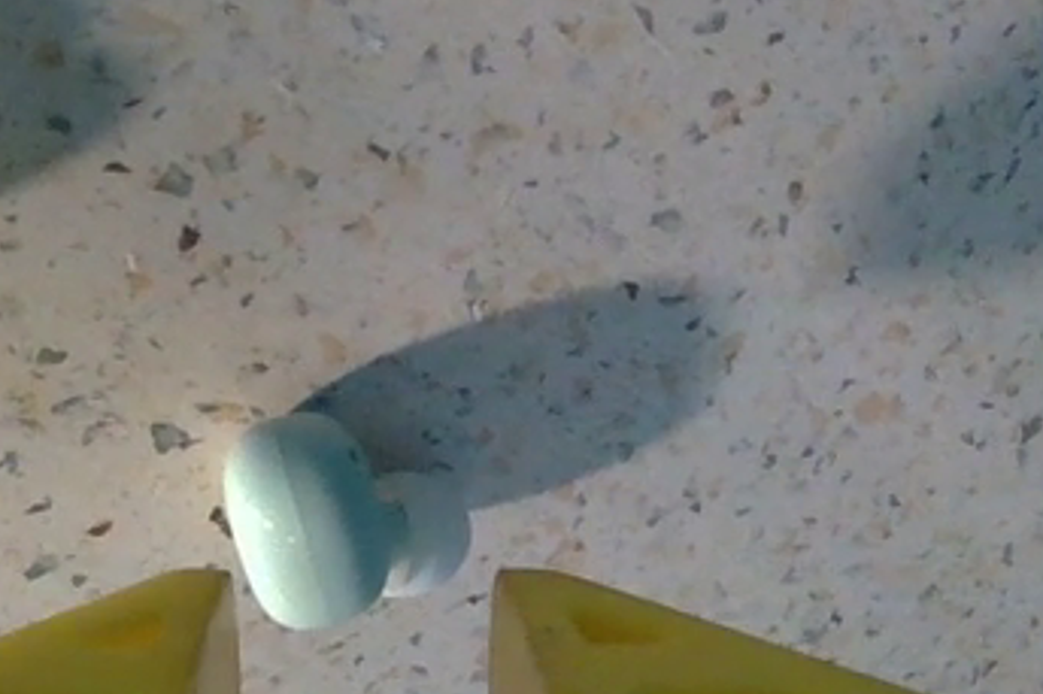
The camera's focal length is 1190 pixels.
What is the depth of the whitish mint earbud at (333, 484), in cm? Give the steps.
True size ~ 1.9 cm
Endpoints: (304, 409), (379, 601)
Size in the image = sqrt((379 - 304)**2 + (601 - 409)**2) = 206 px
Depth = focal length * true size / size in the image = 1190 * 1.9 / 206 = 11.0 cm
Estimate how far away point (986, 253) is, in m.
0.136
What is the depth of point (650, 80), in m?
0.115
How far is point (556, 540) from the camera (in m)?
0.134
